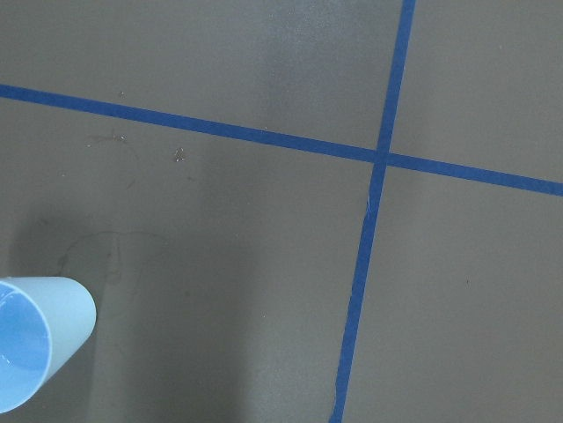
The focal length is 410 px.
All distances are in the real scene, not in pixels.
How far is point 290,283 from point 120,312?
132 mm

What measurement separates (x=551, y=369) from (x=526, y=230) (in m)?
0.110

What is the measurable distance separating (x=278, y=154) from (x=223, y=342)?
150 mm

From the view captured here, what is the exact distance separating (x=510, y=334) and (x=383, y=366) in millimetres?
102

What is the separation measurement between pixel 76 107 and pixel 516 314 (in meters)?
0.376

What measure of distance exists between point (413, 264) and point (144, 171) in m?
0.220

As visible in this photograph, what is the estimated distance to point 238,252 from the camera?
312 mm

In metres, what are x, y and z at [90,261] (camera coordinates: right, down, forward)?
(-0.147, 0.039, 0.311)

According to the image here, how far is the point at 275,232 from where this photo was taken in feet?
1.025

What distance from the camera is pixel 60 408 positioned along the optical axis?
31.0cm

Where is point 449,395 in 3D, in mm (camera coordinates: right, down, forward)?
(130, 143, 314)

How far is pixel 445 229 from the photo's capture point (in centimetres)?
31.4

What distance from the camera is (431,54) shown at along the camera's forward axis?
315 millimetres

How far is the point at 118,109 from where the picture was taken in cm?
31.1

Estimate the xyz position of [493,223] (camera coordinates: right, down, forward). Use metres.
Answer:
(0.164, 0.010, 0.315)

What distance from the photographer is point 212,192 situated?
1.024ft

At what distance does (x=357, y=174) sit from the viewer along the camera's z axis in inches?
12.35

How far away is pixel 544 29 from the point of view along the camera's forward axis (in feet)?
1.036
